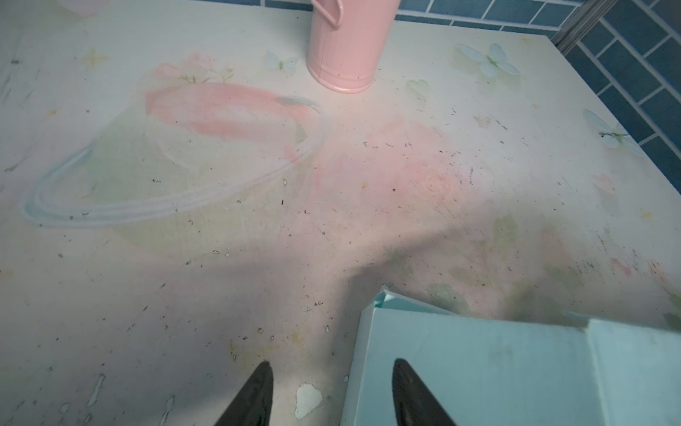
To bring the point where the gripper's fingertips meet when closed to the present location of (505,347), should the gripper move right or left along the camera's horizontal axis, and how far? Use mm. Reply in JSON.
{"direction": "right", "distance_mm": 85}

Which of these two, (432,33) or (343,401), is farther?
(432,33)

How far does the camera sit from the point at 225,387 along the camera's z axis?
0.548ft

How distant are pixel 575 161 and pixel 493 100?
0.15 meters

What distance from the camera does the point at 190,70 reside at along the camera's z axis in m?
0.28

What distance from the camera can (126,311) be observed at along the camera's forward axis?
0.569 feet

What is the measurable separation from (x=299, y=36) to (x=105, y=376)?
16.00 inches

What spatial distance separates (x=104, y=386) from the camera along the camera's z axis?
0.508ft

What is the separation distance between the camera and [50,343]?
0.519 ft

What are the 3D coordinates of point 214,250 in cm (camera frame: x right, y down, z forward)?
(-9.8, 1.4, 20.2)

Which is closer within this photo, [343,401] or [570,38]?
[343,401]

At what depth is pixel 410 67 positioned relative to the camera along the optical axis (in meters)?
0.36

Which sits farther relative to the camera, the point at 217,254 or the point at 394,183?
the point at 394,183

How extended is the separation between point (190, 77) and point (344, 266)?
26.3 centimetres

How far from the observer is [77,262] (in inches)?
7.05

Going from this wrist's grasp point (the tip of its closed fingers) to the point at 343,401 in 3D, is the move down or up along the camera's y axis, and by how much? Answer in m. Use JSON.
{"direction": "down", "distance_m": 0.066}

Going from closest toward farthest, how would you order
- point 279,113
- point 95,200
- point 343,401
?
point 343,401, point 95,200, point 279,113

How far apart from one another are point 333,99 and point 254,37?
13.7 centimetres

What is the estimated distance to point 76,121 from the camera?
22.3 cm

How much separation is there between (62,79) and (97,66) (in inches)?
1.26

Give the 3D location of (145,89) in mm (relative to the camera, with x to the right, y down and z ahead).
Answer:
(-196, -142, 252)

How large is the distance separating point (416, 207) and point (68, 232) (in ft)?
1.01

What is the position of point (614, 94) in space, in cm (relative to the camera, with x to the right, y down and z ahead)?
(57.6, -26.4, 49.0)

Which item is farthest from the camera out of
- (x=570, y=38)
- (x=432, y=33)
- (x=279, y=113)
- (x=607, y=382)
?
(x=570, y=38)

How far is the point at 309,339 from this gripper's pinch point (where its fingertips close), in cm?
10.1

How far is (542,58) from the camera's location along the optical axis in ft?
1.53

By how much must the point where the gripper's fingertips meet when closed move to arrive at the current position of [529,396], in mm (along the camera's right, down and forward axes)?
(87, 15, 9)
